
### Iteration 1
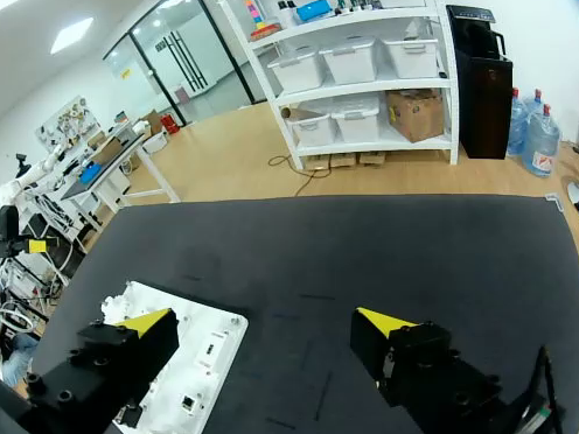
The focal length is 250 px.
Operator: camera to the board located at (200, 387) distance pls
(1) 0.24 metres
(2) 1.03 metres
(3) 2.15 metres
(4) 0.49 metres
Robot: 1
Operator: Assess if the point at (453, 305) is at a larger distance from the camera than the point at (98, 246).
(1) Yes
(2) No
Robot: 2
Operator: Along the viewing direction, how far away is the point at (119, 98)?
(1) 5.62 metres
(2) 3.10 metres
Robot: 2

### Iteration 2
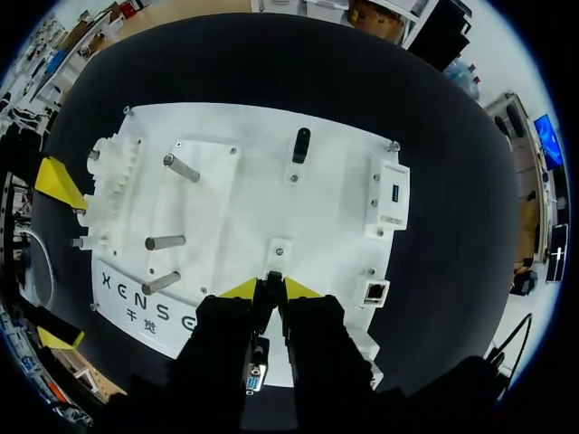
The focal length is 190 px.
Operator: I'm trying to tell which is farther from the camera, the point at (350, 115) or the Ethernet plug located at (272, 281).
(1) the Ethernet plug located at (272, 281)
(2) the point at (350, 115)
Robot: 2
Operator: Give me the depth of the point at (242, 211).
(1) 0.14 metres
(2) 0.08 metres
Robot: 1
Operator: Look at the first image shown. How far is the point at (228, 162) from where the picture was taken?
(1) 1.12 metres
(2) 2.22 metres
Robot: 2

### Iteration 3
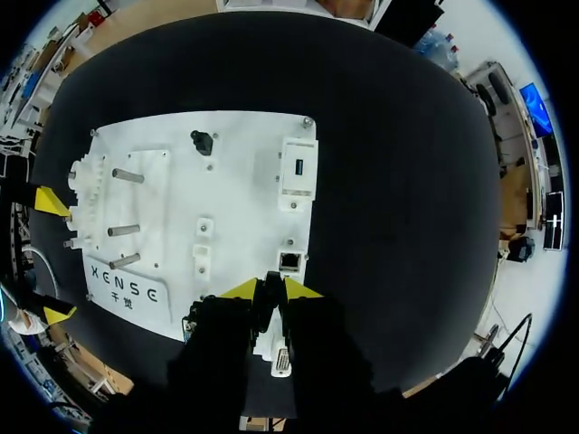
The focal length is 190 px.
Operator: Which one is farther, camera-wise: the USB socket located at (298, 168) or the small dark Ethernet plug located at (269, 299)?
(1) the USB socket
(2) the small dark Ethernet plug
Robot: 1
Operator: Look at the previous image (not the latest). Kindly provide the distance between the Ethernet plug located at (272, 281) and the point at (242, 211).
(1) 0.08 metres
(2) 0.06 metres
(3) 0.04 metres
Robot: 2
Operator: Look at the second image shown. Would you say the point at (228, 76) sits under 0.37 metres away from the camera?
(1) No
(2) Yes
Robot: 2

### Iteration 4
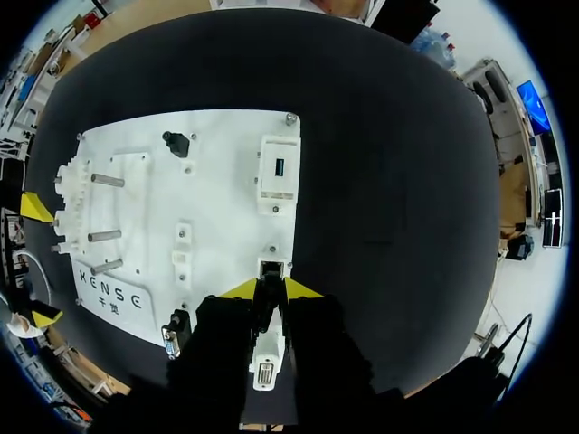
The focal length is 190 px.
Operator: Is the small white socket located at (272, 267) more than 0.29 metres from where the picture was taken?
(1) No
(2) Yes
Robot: 1
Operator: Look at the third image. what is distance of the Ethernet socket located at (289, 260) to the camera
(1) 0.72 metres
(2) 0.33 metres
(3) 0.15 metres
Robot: 3
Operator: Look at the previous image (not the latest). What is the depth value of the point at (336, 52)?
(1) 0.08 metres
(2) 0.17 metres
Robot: 2
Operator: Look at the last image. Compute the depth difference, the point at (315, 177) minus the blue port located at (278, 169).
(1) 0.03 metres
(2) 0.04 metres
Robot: 1
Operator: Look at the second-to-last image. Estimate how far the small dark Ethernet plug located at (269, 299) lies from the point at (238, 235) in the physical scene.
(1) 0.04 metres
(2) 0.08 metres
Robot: 2
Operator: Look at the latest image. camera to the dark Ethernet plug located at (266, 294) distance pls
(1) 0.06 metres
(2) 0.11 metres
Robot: 2
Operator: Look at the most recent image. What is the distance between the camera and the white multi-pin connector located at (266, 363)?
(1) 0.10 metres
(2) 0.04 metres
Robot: 1
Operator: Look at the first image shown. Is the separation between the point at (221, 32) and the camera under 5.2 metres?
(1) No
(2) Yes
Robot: 2
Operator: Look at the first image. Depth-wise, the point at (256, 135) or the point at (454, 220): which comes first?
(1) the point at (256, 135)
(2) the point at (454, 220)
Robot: 2
